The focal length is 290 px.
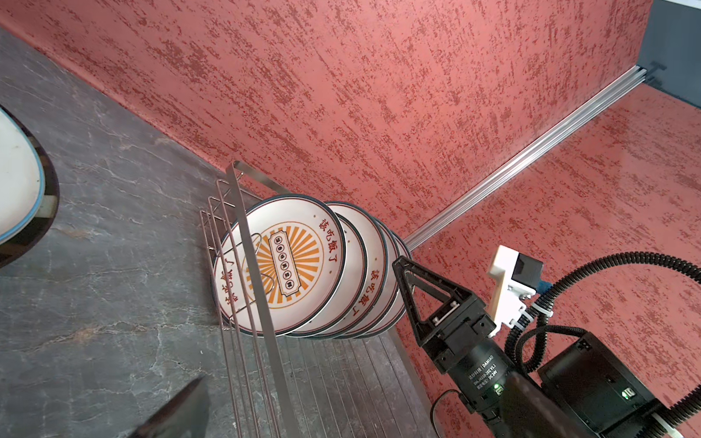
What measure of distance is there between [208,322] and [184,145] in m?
0.346

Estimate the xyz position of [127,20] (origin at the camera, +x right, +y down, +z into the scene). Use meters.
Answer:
(-0.311, -0.258, 0.421)

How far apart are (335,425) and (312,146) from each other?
19.10 inches

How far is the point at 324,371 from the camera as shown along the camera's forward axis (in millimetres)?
485

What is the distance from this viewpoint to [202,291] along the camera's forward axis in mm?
381

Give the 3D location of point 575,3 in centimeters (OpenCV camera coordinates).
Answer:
(46.7, -41.7, 60.9)

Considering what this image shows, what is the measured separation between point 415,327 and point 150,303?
0.276m

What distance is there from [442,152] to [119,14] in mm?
676

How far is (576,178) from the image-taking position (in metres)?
0.810

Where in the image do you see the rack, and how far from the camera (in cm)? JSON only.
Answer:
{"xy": [257, 373], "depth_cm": 36.9}

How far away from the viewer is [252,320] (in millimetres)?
294

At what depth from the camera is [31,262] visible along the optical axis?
25.5cm

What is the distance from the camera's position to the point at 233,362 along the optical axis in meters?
0.356

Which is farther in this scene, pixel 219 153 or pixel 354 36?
pixel 219 153

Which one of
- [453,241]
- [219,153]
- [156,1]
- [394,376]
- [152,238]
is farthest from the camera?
[453,241]

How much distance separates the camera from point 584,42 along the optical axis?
686 millimetres

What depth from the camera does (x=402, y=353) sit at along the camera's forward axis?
31.25 inches

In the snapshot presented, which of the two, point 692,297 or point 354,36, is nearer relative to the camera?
point 354,36
